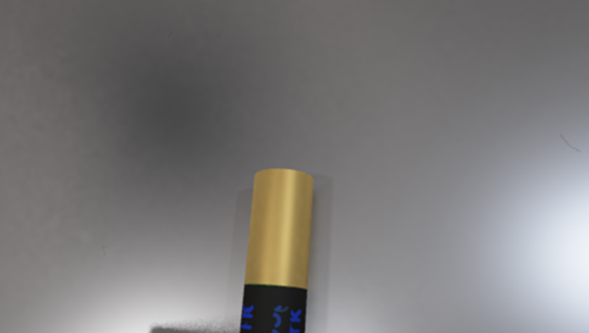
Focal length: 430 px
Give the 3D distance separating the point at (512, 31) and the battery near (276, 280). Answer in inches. 4.5 in.
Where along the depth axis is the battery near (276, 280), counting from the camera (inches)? 4.5 in.
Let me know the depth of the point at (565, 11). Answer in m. 0.150 m.
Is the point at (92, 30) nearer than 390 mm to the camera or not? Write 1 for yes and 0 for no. 1
